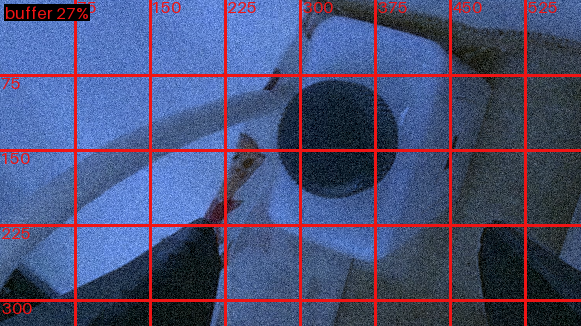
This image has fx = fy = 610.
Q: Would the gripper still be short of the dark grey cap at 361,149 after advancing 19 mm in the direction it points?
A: yep
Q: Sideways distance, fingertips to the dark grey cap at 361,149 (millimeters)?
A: 3 mm right
